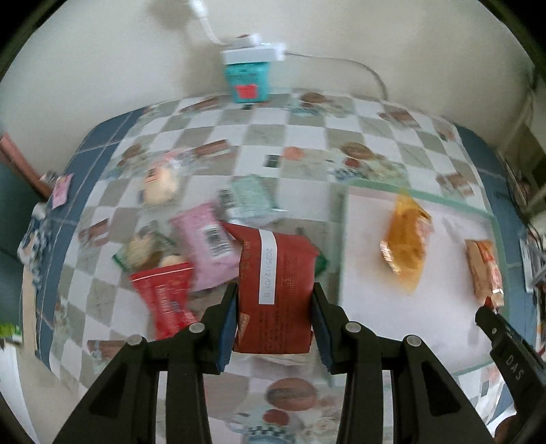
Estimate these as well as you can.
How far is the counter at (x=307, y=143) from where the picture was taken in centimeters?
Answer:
30.6 centimetres.
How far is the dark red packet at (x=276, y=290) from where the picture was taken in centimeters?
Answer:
10.3 centimetres.
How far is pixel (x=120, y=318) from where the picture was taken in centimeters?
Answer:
20.9 centimetres.
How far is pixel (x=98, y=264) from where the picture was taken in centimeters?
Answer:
24.3 centimetres.
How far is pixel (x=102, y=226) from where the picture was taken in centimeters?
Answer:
27.2 centimetres.
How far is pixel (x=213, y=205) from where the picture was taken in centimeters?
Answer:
24.5 centimetres.
